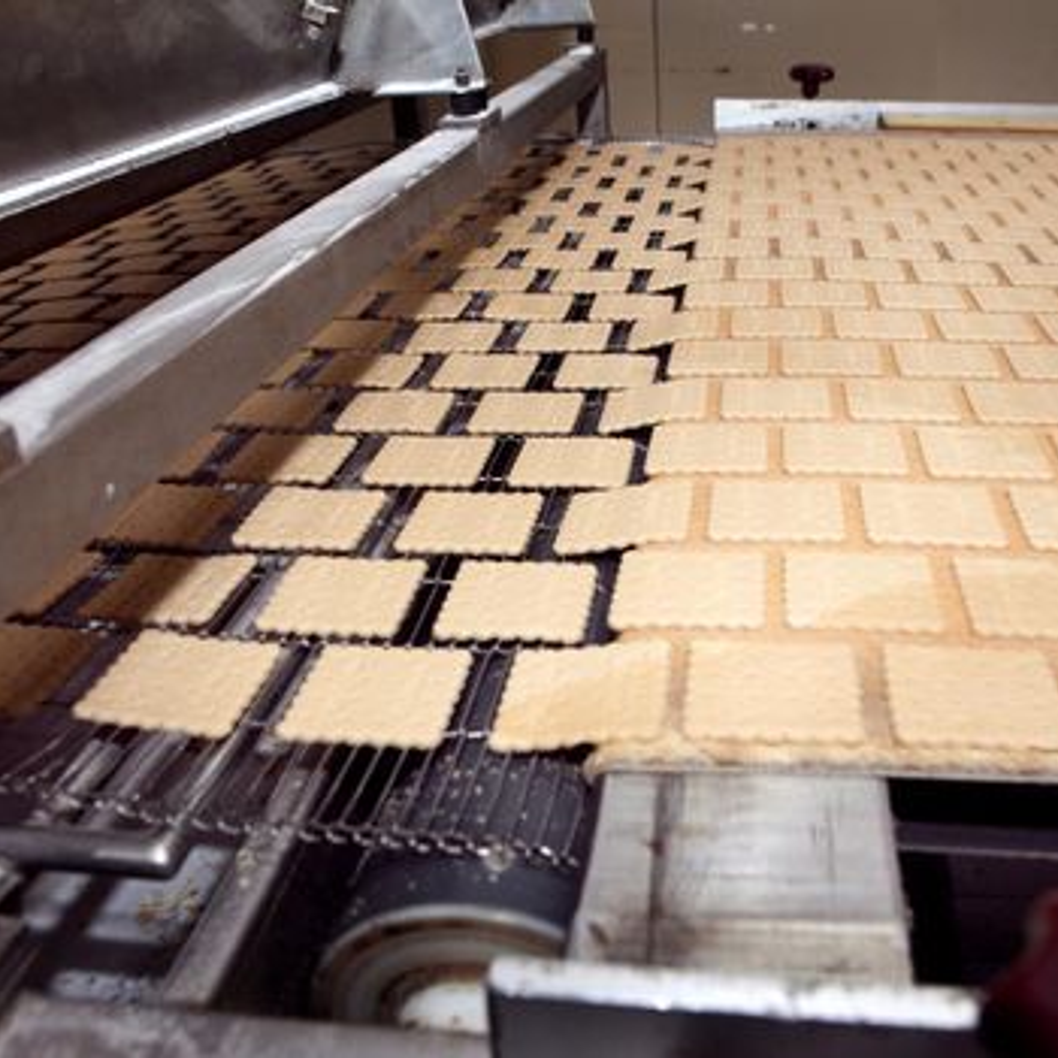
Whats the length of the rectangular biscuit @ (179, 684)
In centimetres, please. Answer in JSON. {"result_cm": 6.6}
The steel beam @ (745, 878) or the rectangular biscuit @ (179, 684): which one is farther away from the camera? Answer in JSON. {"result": "rectangular biscuit"}
